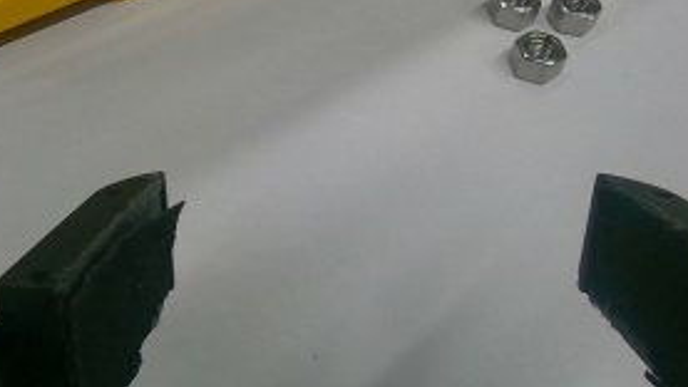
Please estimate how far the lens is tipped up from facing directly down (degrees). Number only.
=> 33
